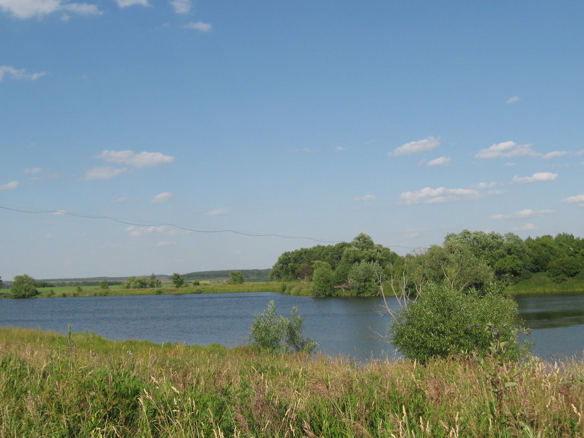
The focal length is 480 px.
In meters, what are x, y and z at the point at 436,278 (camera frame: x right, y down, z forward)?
(14.11, 5.75, 47.34)

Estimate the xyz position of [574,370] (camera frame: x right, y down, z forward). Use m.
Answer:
(2.99, 1.60, 5.18)

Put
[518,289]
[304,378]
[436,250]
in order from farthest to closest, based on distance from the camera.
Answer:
[518,289], [436,250], [304,378]

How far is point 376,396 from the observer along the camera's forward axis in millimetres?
4536

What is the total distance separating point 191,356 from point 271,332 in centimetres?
1359

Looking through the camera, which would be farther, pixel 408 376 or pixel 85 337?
pixel 85 337

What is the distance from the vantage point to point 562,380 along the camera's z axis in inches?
167

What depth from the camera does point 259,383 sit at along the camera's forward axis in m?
5.06

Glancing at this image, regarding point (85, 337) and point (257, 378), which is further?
point (85, 337)

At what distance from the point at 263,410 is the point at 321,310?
5768 cm

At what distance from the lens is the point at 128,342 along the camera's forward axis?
2810 centimetres

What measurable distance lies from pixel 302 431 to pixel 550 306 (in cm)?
5594

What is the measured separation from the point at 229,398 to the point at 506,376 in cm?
244

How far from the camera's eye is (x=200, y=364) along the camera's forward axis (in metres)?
8.18

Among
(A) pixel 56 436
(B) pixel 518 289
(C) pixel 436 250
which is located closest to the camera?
(A) pixel 56 436

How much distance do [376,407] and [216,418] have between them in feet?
4.61

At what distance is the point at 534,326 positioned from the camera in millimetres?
37549

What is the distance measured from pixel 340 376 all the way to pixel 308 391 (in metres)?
0.87

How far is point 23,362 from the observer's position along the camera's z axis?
6942 millimetres

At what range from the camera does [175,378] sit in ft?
18.5

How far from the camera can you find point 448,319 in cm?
1963

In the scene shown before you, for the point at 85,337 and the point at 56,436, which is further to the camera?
the point at 85,337

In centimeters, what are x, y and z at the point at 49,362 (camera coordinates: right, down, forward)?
(-322, 189, 648)
